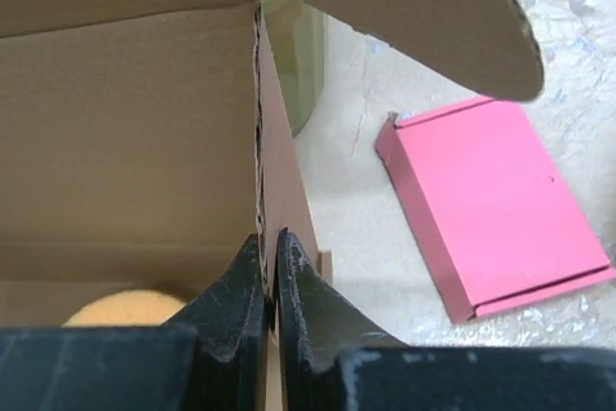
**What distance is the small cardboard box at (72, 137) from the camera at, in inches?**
about 6.9 inches

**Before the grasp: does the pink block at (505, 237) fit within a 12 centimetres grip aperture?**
yes

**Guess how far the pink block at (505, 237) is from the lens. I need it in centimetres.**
about 28.7 centimetres

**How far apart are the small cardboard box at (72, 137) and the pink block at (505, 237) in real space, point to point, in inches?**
about 9.2 inches

